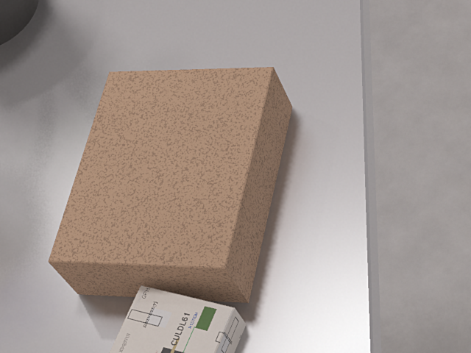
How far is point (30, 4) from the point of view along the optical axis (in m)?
1.070

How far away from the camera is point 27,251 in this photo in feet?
3.055

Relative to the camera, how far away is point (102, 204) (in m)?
0.864

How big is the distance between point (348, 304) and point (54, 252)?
0.701 ft

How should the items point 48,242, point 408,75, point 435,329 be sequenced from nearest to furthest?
1. point 48,242
2. point 435,329
3. point 408,75

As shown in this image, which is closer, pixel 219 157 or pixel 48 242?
pixel 219 157

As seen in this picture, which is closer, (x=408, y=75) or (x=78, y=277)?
(x=78, y=277)

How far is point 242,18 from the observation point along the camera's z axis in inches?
39.10

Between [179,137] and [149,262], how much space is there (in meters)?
0.104

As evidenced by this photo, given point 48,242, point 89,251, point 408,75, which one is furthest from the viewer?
point 408,75

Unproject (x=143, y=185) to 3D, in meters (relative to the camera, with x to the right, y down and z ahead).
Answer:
(-0.066, 0.007, 0.861)

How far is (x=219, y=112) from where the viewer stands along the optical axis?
0.876 m

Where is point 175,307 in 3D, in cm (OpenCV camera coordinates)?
(-4.2, 9.1, 82.6)

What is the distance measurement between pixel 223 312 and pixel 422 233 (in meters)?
1.049

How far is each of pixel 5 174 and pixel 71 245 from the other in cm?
15.8

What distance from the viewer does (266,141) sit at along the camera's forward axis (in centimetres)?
87.2

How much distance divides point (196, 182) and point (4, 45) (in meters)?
0.311

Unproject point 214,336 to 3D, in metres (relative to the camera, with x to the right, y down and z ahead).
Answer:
(-0.014, 0.108, 0.803)

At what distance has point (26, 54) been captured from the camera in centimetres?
105.3

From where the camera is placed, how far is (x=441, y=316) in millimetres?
1733

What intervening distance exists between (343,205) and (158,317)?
0.156 meters

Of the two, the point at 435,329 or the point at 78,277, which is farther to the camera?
the point at 435,329

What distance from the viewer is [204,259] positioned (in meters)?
0.809
